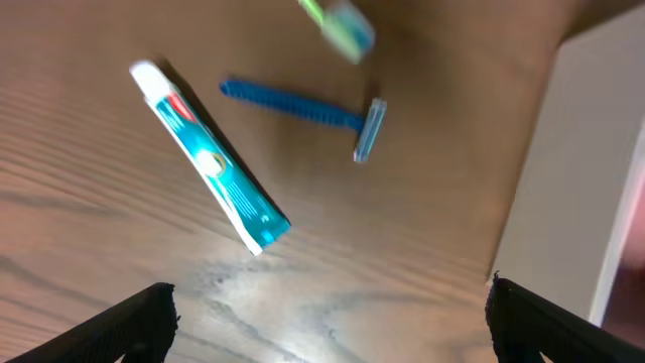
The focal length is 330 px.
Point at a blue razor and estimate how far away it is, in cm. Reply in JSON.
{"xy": [307, 109], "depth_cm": 23.7}
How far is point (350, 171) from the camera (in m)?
0.244
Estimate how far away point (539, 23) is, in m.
0.249
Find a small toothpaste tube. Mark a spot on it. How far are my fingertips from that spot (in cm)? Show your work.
Where the fingertips would meet: at (322, 298), depth ~ 9.5 cm
Small toothpaste tube: at (260, 223), depth ~ 23.1 cm
Ahead = object depth - fingertip depth = 23.1 - 9.5 = 13.6 cm
Right of the fingertips ~ -4.5 cm
Down from the fingertips ~ -0.5 cm
Distance = sqrt(ahead**2 + right**2 + down**2) = sqrt(13.6**2 + (-4.5)**2 + (-0.5)**2) = 14.3 cm
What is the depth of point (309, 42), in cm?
23.7
